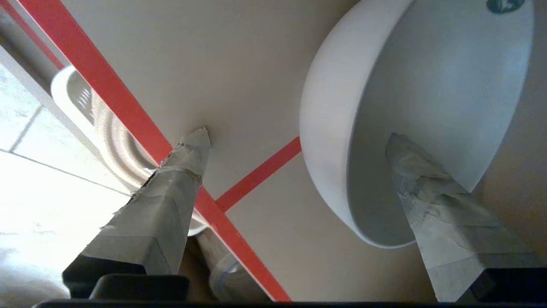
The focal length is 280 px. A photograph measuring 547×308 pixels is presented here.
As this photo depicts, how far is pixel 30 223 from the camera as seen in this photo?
0.548 meters

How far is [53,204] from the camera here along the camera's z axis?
553 mm

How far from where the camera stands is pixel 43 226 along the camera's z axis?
1.844ft

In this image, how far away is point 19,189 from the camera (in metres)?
0.517

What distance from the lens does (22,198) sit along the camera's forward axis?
52.3 cm

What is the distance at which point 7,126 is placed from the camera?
478 millimetres

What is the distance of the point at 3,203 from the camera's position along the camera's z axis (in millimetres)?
512

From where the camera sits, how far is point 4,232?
53.9 centimetres

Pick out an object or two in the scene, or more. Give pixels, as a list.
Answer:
- round ceramic bowl (337, 107)
- flat wooden shelf (239, 64)
